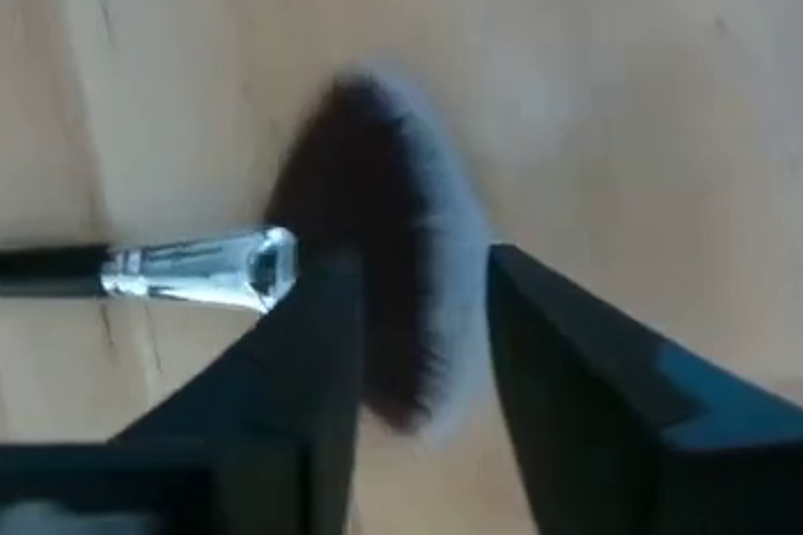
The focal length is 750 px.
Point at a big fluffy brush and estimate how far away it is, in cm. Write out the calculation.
Location: (372, 198)
Edges: (319, 105), (474, 394)
Size in the image = sqrt((474 - 319)^2 + (394 - 105)^2) = 328 px
Real size ≈ 6.5 cm
Depth = focal length * real size / size in the image = 750 * 6.5 / 328 = 14.9 cm
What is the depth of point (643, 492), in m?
0.06
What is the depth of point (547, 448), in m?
0.08
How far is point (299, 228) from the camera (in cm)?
15.6
